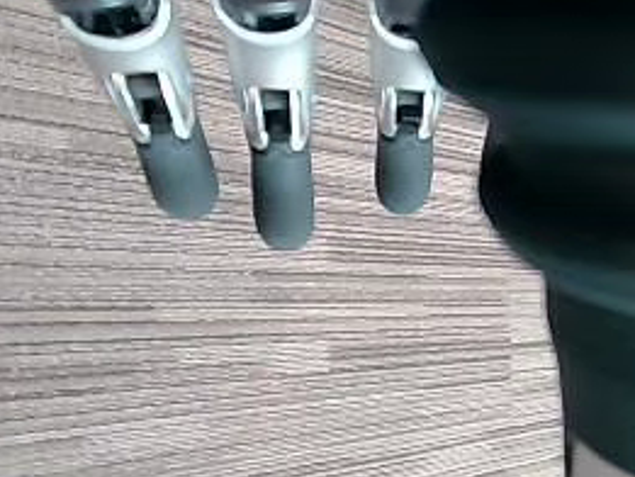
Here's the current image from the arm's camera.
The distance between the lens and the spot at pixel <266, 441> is 71.2 centimeters.
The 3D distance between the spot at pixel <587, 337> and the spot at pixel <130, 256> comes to 62.7 centimeters.
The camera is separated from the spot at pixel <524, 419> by 91.8 centimeters.
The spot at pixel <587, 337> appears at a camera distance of 7.1 centimeters.
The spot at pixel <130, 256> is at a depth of 66.8 centimeters.
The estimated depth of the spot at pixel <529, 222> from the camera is 7.2 centimeters.
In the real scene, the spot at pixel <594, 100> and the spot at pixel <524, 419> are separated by 92.6 centimeters, point to point.
